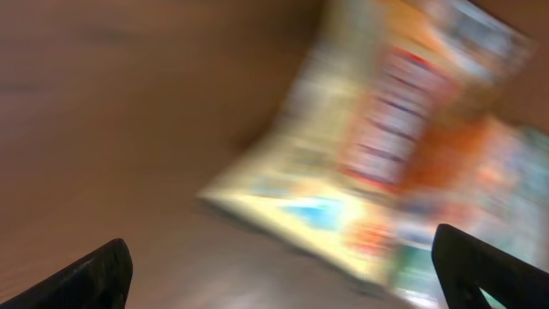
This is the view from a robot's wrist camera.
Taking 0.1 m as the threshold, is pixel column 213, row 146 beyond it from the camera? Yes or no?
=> Yes
